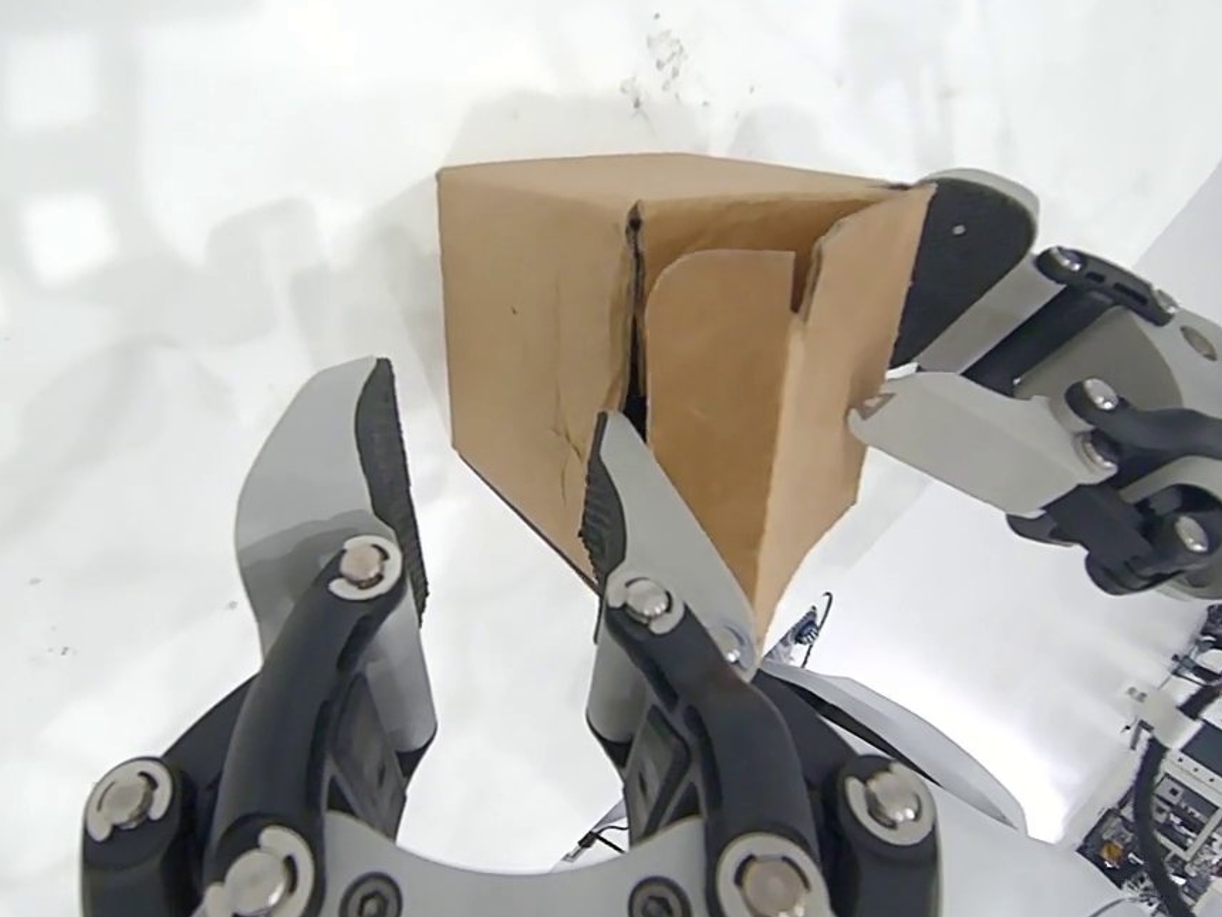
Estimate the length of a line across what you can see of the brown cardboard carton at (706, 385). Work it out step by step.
Physical span ~ 10.0 cm
Endpoints: (447, 343), (849, 409)
Span in pixels = sqrt((849 - 447)**2 + (409 - 343)**2) = 407 px
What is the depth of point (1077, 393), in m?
0.14
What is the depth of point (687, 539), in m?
0.10
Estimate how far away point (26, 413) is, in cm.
14.8
